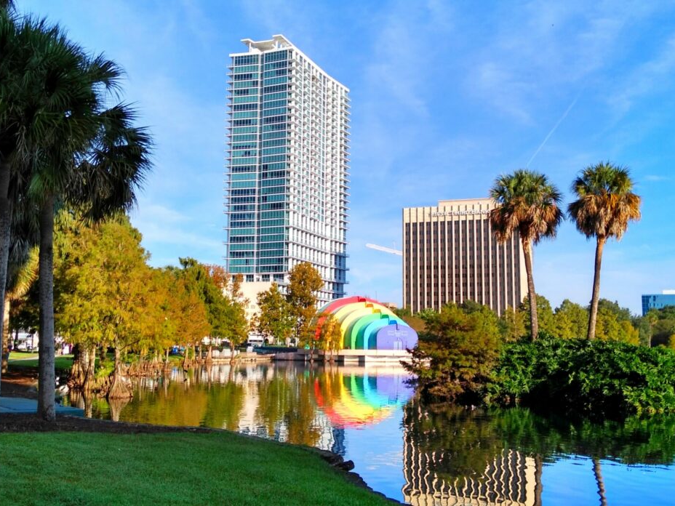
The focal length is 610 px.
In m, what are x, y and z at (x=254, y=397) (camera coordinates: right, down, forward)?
(-4.54, 7.88, 33.51)

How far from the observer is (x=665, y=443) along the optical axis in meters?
20.5

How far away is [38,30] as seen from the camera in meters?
13.7

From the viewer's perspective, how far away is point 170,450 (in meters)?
12.8

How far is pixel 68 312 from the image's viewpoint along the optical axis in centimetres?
3113

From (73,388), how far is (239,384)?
34.9 feet

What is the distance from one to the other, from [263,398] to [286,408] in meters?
4.46

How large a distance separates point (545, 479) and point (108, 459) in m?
10.5

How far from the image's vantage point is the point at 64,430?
1519 centimetres

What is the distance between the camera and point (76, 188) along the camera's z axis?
16277mm

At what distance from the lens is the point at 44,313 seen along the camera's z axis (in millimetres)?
16145

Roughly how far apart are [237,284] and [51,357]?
5876cm

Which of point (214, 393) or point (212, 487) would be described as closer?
point (212, 487)

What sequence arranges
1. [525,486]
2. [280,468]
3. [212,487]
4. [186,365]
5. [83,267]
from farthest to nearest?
[186,365], [83,267], [525,486], [280,468], [212,487]

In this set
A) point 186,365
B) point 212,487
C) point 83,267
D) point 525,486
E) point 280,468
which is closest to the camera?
point 212,487

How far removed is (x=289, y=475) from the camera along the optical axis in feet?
37.5

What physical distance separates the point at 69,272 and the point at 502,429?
22.8 m

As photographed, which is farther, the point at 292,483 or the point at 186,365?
the point at 186,365

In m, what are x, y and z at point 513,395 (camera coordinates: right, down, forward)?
(9.17, 7.39, 31.62)

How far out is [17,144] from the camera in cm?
1328

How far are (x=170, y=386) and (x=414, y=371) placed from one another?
1649 centimetres

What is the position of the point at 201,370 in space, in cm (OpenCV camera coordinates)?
(-1246, 1081, 5656)

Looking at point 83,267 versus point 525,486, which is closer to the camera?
point 525,486
